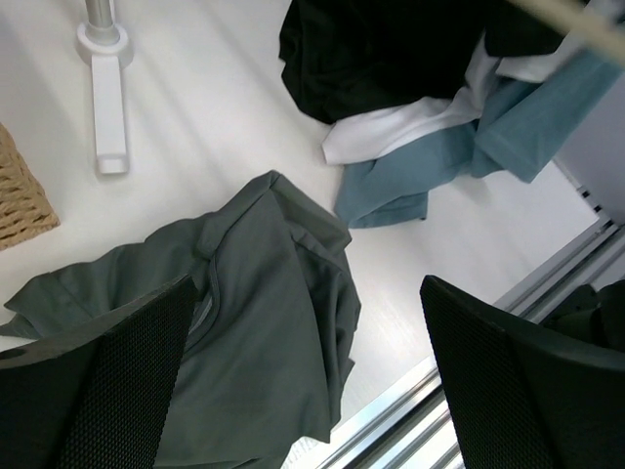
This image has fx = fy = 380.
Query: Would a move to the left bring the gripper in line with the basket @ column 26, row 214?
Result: Yes.
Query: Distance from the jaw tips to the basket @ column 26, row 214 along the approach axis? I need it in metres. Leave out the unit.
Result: 0.147
